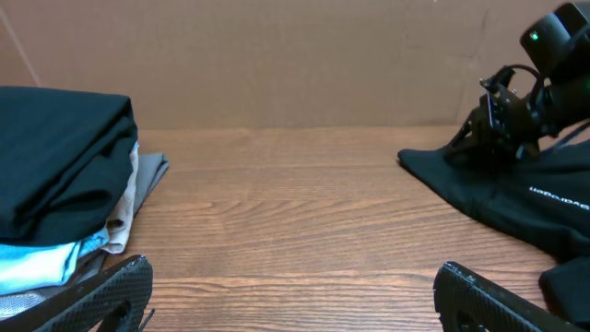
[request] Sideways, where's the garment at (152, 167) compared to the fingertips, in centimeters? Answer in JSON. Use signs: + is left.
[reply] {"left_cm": 20.6}
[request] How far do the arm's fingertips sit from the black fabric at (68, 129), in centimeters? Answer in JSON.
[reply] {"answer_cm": 33.3}
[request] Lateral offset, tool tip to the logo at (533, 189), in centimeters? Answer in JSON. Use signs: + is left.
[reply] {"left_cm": -29.3}
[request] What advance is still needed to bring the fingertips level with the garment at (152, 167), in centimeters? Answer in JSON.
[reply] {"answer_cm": 31.1}
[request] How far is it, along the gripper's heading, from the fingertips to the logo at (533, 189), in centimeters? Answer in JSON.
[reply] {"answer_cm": 24.6}
